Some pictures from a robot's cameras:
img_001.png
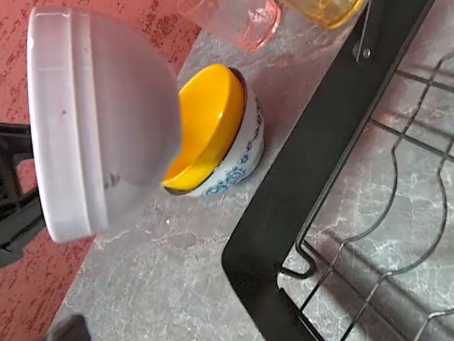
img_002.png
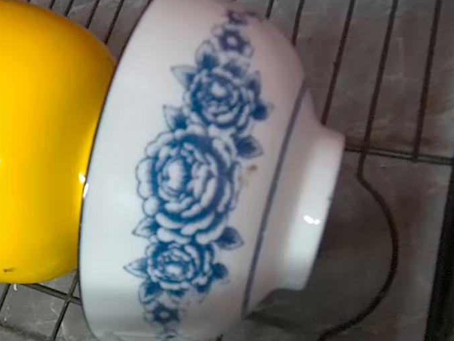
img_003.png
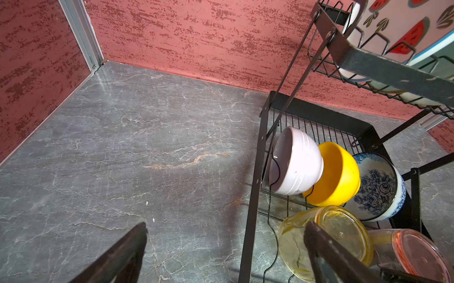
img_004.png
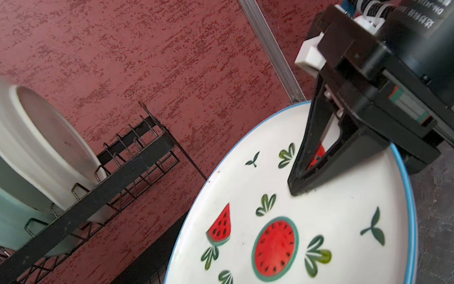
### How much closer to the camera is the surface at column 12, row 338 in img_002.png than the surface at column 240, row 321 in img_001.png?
162 mm

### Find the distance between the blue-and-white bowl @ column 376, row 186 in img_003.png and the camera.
about 299 mm

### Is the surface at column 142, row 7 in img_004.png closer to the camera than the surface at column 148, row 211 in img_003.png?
no

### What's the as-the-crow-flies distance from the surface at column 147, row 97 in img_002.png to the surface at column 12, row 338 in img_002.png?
about 167 mm

